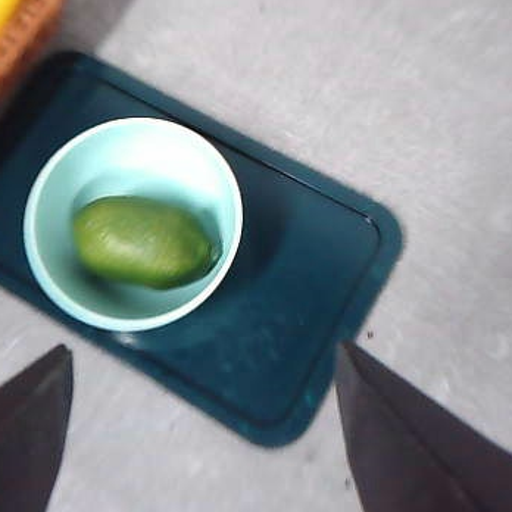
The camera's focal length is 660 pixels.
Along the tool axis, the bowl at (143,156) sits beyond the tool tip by 281 mm.
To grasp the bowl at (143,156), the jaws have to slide left.
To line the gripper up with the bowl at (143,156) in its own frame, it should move 36 mm to the left and 46 mm down.
